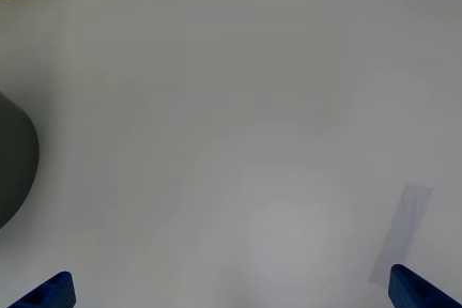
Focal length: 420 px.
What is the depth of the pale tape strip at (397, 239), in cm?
32.5
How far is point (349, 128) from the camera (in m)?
0.349
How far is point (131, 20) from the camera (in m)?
0.426
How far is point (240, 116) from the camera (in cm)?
37.2
